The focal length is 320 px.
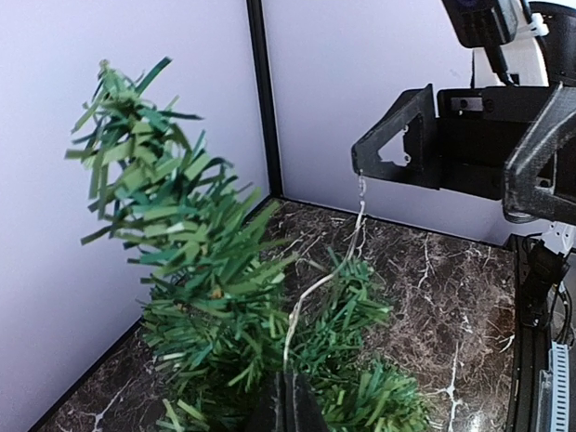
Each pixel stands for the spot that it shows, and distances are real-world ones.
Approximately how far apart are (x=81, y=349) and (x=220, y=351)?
0.592 meters

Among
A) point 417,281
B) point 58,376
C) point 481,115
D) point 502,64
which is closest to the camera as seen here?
point 502,64

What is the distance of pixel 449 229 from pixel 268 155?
579 millimetres

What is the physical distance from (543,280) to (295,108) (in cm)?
75.0

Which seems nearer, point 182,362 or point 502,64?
point 182,362

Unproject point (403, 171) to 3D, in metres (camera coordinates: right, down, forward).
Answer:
(0.069, -0.026, 0.180)

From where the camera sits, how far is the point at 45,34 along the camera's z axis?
33.5 centimetres

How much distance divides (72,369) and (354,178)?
0.846m

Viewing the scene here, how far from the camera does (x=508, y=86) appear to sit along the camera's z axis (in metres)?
0.135

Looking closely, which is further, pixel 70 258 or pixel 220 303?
pixel 70 258

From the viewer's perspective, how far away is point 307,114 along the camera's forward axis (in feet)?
2.811

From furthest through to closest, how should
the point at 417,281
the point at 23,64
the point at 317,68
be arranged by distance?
1. the point at 317,68
2. the point at 417,281
3. the point at 23,64

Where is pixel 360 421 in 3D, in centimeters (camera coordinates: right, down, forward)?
(2.5, 6.9, 9.0)

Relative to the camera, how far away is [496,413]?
0.365m

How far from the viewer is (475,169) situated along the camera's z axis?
0.174 m

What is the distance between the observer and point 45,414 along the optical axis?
0.401 meters

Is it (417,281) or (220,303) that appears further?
(417,281)

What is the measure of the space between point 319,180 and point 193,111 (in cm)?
44.2

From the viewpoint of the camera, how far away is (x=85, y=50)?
40.5 cm

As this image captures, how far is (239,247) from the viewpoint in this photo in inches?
3.22

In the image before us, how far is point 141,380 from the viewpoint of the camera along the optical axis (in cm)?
48.5

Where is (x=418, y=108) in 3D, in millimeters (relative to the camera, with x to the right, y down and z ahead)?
(80, -66, 177)

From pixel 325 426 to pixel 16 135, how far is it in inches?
20.72
